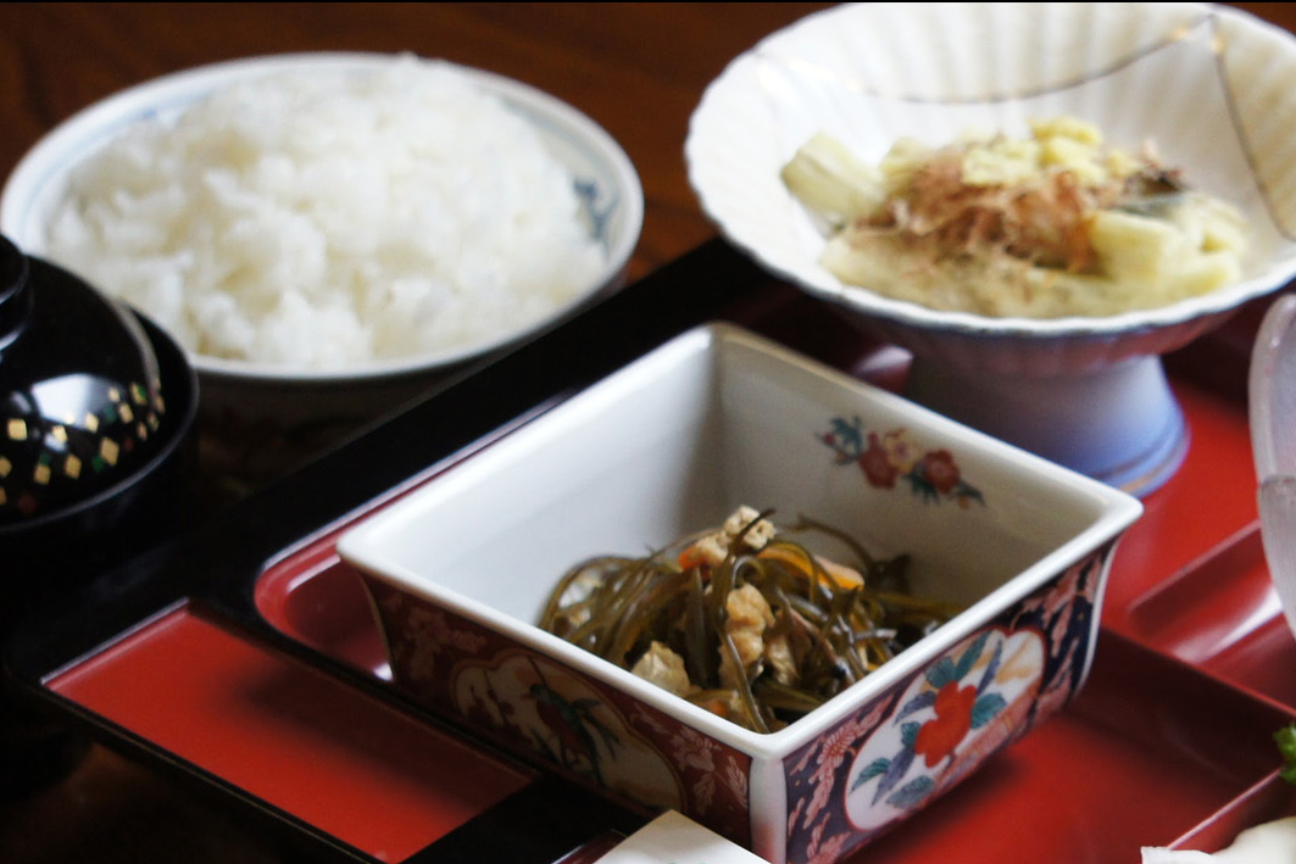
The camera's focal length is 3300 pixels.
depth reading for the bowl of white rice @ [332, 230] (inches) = 25.6
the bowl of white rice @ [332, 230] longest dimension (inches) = 5.0
